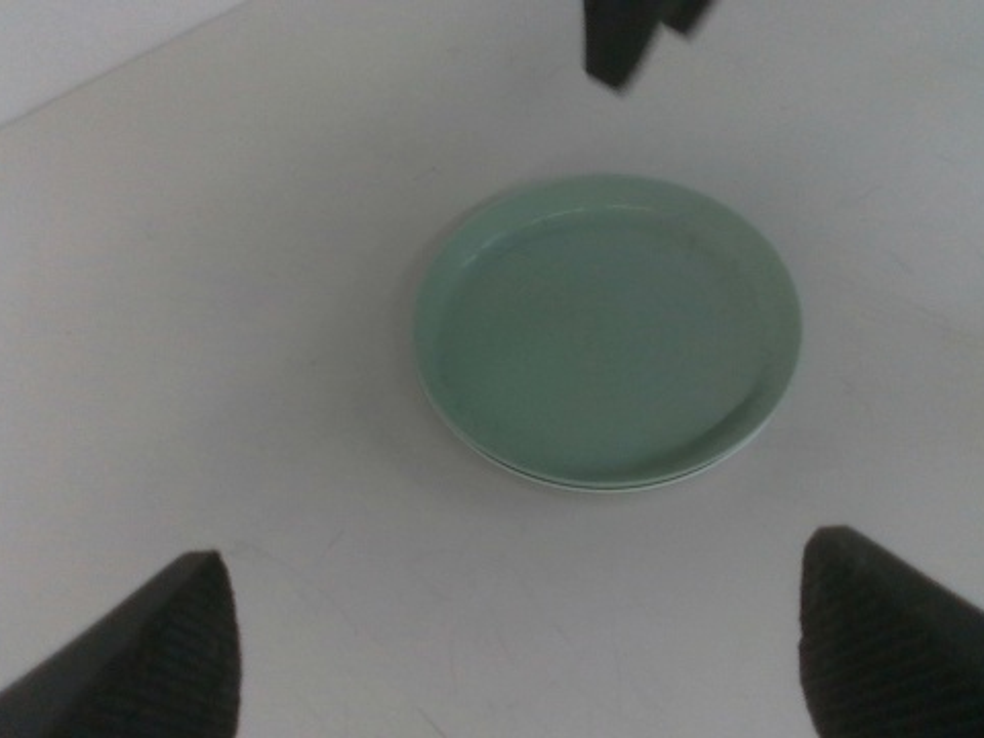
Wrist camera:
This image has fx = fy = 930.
i need the depth for the mint green bowl
Answer in a sentence.
Answer:
In this image, the depth of the mint green bowl is roughly 0.476m.
How wide should I open the fingers to get around the mint green bowl? Answer in a sentence.
Answer:
In reality, the mint green bowl is 0.189m wide.
